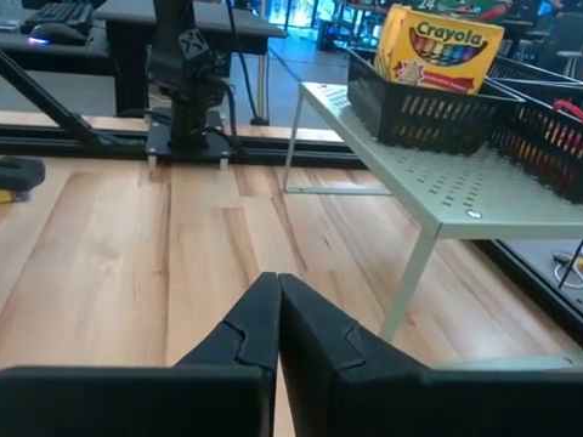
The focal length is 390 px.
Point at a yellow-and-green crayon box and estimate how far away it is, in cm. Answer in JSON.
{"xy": [436, 54], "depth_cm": 31.5}
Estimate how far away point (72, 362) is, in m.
0.30
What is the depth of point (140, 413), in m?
0.03
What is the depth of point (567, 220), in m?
0.25
